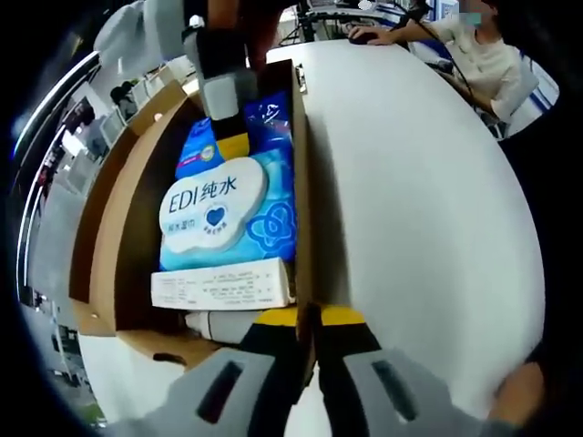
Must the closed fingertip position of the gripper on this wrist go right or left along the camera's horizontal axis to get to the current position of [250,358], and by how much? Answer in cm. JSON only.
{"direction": "left", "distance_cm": 1.8}

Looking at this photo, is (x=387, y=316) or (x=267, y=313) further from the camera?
(x=387, y=316)

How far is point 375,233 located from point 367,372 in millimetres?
132

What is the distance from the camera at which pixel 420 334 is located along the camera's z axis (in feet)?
0.40

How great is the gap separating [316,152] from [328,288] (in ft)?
0.49

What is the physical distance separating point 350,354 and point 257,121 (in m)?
0.20

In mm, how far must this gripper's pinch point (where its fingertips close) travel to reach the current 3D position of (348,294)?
48

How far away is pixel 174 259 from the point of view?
11.3cm

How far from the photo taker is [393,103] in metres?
0.24

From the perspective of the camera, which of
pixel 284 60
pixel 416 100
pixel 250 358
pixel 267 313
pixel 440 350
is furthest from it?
pixel 416 100

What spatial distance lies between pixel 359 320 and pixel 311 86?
0.35 m

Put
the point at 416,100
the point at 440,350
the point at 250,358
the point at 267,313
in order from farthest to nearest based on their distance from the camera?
the point at 416,100
the point at 440,350
the point at 267,313
the point at 250,358

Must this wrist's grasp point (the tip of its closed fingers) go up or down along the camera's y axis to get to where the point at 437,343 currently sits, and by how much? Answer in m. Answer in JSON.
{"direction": "down", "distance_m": 0.058}

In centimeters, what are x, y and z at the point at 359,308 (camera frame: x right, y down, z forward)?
(4.6, 7.2, 14.4)

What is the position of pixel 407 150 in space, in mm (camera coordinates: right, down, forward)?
(124, -85, 196)

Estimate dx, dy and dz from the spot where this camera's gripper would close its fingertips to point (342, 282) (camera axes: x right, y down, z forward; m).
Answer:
(0.035, 0.001, 0.030)

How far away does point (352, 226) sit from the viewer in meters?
0.17

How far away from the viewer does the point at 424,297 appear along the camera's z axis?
0.14 meters

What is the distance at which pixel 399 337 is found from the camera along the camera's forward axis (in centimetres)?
12.6

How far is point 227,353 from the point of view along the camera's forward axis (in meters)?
0.06

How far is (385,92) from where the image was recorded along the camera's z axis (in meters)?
0.25

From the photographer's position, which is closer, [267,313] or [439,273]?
[267,313]

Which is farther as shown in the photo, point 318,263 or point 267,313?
point 318,263

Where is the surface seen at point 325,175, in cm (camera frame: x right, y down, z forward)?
(2.3, -4.9, 20.0)

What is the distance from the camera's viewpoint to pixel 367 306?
0.468ft

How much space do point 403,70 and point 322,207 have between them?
15.43 inches

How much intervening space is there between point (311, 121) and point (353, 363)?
10.45 inches
